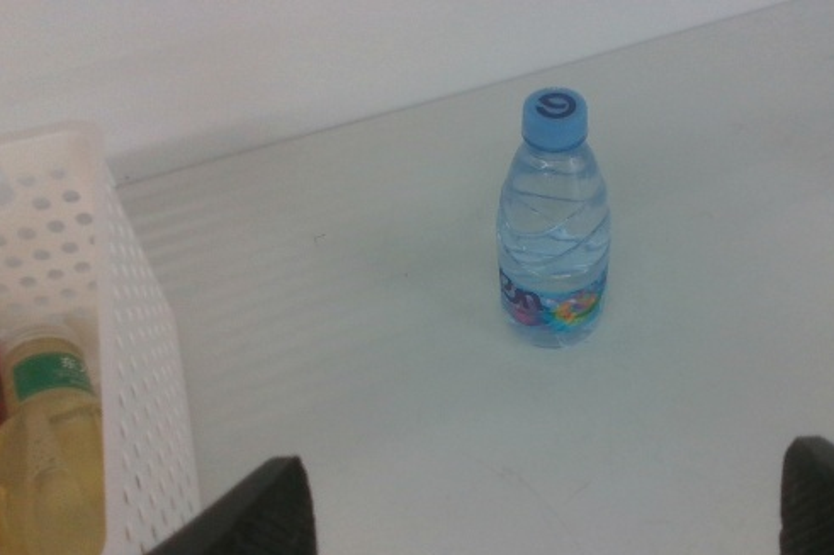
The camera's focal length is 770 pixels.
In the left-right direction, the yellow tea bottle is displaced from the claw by 23cm to the left.
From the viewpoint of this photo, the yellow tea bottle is 36cm away.
